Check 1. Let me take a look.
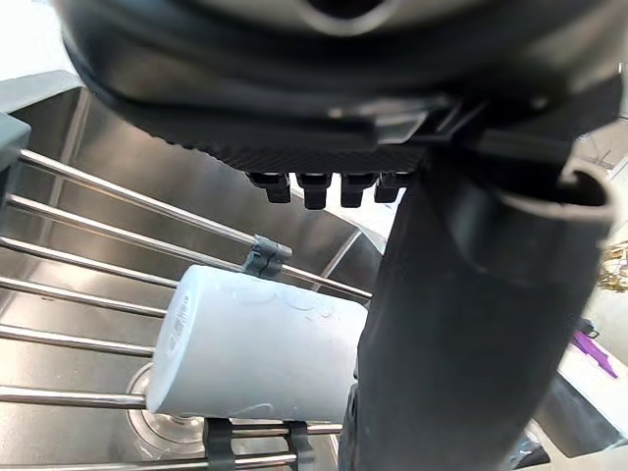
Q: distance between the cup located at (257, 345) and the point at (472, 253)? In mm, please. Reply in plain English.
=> It's about 117 mm.
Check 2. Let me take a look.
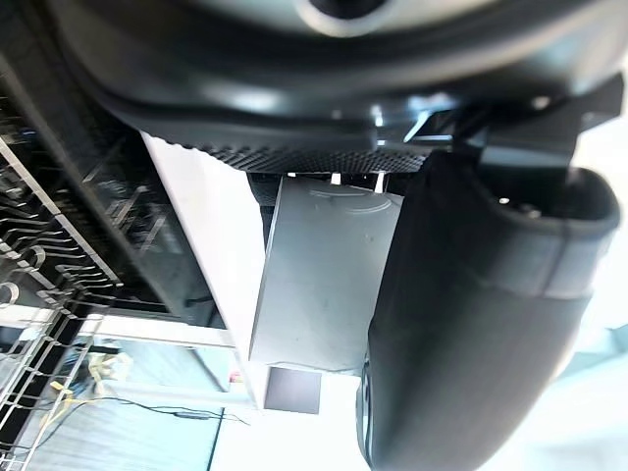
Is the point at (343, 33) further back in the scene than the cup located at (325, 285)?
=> No
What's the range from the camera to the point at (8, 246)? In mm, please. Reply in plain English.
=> 390 mm, roughly.
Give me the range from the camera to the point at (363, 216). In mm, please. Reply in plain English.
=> Looks like 100 mm.
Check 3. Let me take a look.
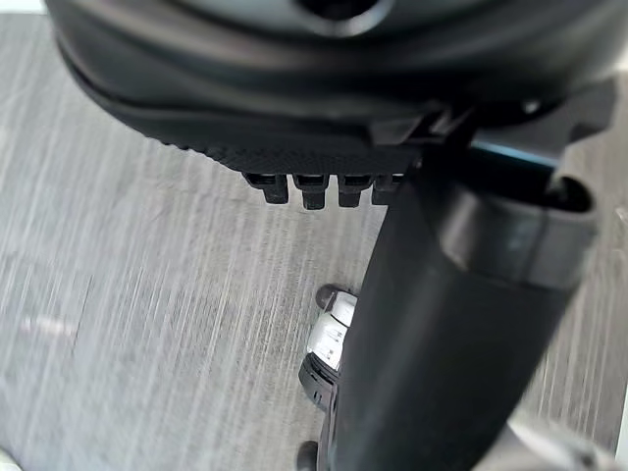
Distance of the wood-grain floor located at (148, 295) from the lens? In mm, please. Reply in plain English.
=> It's about 624 mm away.
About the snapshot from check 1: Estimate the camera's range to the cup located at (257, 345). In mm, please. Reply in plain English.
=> Estimated at 139 mm.
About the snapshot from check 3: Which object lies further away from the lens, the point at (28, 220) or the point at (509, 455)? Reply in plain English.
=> That would be the point at (28, 220).
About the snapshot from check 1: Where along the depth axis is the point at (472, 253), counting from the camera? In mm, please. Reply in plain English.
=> Estimated at 46 mm.
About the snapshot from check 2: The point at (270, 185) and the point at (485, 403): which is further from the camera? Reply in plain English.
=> The point at (270, 185), it's more distant.
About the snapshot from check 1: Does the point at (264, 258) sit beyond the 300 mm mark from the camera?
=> No
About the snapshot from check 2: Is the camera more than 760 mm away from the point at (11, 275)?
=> No
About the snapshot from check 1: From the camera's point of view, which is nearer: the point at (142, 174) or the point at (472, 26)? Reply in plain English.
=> The point at (472, 26) is in front.
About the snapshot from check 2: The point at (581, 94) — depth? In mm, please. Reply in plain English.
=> Maybe 43 mm.
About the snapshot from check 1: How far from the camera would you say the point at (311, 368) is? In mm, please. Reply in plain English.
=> I'd say 151 mm.
